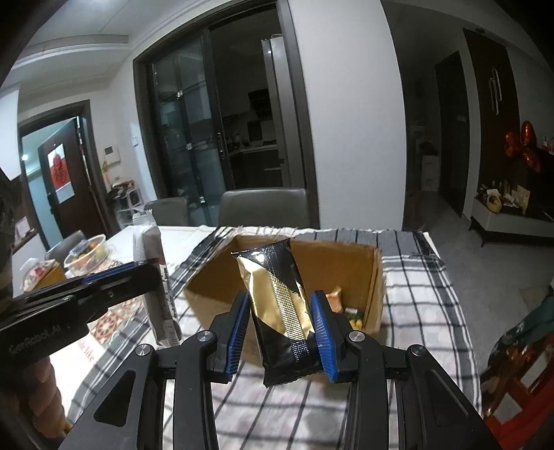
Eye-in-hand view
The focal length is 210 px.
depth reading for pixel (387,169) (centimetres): 117
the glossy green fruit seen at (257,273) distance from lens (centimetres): glossy green fruit not found
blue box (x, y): no blue box in view
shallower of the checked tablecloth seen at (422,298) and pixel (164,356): pixel (164,356)
